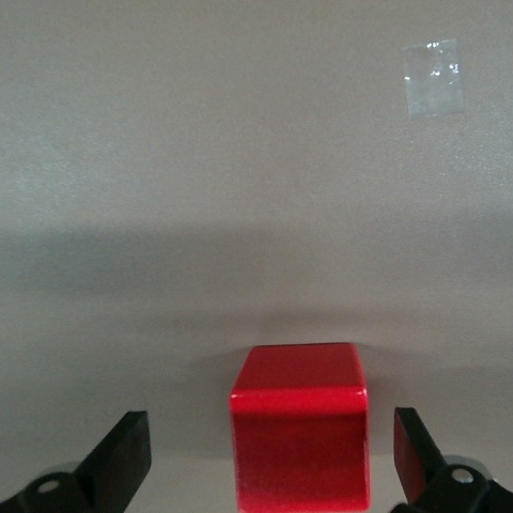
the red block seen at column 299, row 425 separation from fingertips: 19 millimeters.
